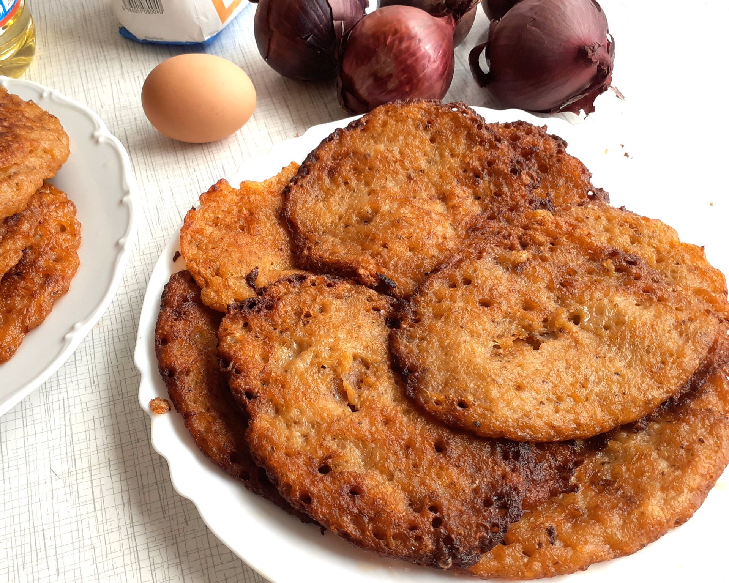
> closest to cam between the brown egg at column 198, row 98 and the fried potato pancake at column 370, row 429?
The fried potato pancake
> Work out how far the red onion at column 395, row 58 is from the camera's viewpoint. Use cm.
43.5 centimeters
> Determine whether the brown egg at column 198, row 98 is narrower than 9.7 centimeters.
Yes
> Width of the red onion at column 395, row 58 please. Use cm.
6.4 centimeters
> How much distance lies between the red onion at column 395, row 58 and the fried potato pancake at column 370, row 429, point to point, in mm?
198 millimeters
